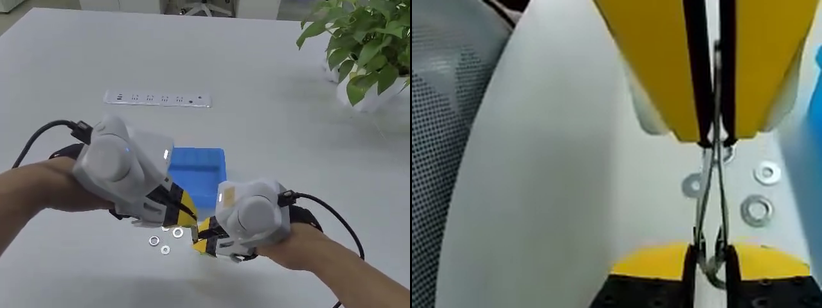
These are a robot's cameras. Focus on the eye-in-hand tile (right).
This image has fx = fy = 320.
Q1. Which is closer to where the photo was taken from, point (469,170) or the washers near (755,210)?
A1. the washers near (755,210)

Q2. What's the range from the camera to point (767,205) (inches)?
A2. ~6.6 in

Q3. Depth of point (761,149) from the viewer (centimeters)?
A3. ~18.7 cm

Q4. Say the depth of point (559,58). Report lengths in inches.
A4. ~10.6 in

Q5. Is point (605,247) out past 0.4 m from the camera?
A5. nope

